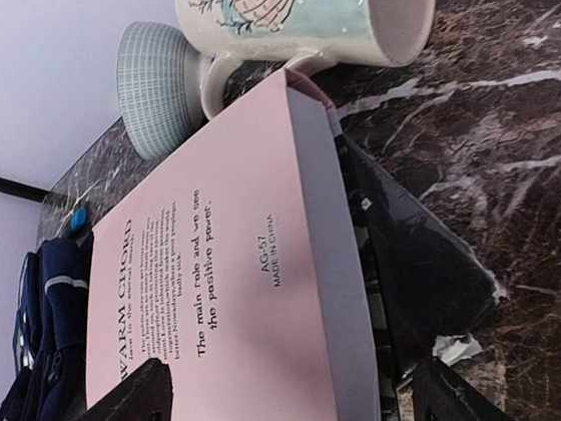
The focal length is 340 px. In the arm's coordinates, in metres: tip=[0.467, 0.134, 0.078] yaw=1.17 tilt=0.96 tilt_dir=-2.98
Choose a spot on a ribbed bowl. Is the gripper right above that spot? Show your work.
Ribbed bowl: pixel (155, 88)
Going straight down, the gripper lands at: (293, 379)
Gap right in the image ≈ -0.109 m
Gap up in the image ≈ 0.158 m
Image right, in the arm's axes = (cos(yaw), sin(yaw)) = (cos(1.17), sin(1.17)) = (0.390, 0.921)
Image up, in the arm's axes = (-sin(yaw), cos(yaw)) = (-0.921, 0.390)
Move = gap right × image right + gap up × image up = -0.109 × (0.390, 0.921) + 0.158 × (-0.921, 0.390) = (-0.188, -0.039) m
New position = tip + move = (0.467, 0.134) + (-0.188, -0.039) = (0.279, 0.095) m
Distance to move = √((-0.188)² + (-0.039)²) = 0.192 m
Lined up (within 0.02 m)? 0.192 ≥ 0.02, so no
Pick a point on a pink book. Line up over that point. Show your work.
Pink book: pixel (221, 296)
Going straight down, the gripper lands at: (293, 379)
Gap right in the image ≈ -0.033 m
Gap up in the image ≈ 0.027 m
Image right, in the arm's axes = (cos(yaw), sin(yaw)) = (cos(1.17), sin(1.17)) = (0.390, 0.921)
Image up, in the arm's axes = (-sin(yaw), cos(yaw)) = (-0.921, 0.390)
Move = gap right × image right + gap up × image up = -0.033 × (0.390, 0.921) + 0.027 × (-0.921, 0.390) = (-0.038, -0.020) m
New position = tip + move = (0.467, 0.134) + (-0.038, -0.020) = (0.429, 0.114) m
Distance to move = √((-0.038)² + (-0.020)²) = 0.043 m
Lined up before moving (within 0.02 m)? 0.043 ≥ 0.02, so no
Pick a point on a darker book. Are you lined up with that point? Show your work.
Darker book: pixel (411, 266)
Going straight down, the gripper lands at: (293, 379)
Gap right in the image ≈ 0.023 m
Gap up in the image ≈ 0.037 m
Image right, in the arm's axes = (cos(yaw), sin(yaw)) = (cos(1.17), sin(1.17)) = (0.390, 0.921)
Image up, in the arm's axes = (-sin(yaw), cos(yaw)) = (-0.921, 0.390)
Move = gap right × image right + gap up × image up = 0.023 × (0.390, 0.921) + 0.037 × (-0.921, 0.390) = (-0.025, 0.036) m
New position = tip + move = (0.467, 0.134) + (-0.025, 0.036) = (0.442, 0.170) m
Distance to move = √((-0.025)² + 0.036²) = 0.044 m
Lined up (within 0.02 m)? 0.044 ≥ 0.02, so no
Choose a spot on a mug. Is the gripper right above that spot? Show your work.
Mug: pixel (311, 9)
Going straight down, the gripper lands at: (293, 379)
Gap right in the image ≈ 0.012 m
Gap up in the image ≈ 0.142 m
Image right, in the arm's axes = (cos(yaw), sin(yaw)) = (cos(1.17), sin(1.17)) = (0.390, 0.921)
Image up, in the arm's axes = (-sin(yaw), cos(yaw)) = (-0.921, 0.390)
Move = gap right × image right + gap up × image up = 0.012 × (0.390, 0.921) + 0.142 × (-0.921, 0.390) = (-0.126, 0.066) m
New position = tip + move = (0.467, 0.134) + (-0.126, 0.066) = (0.341, 0.200) m
Distance to move = √((-0.126)² + 0.066²) = 0.142 m
Lined up (within 0.02 m)? 0.142 ≥ 0.02, so no
